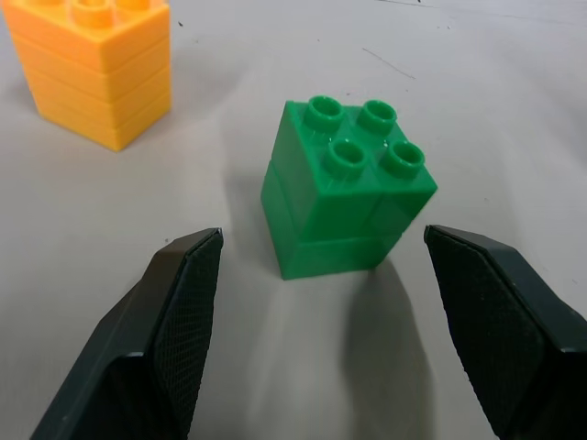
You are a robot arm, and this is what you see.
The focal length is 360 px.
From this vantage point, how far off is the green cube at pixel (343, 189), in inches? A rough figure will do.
Roughly 3 inches from the viewpoint.
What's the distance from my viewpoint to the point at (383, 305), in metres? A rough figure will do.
I'd say 0.10 metres.
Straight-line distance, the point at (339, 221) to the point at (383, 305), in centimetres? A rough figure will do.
It comes to 3 centimetres.
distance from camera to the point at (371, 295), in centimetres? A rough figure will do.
11 centimetres or so.
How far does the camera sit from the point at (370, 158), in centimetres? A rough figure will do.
I'd estimate 9 centimetres.
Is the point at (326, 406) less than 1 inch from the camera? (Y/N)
N
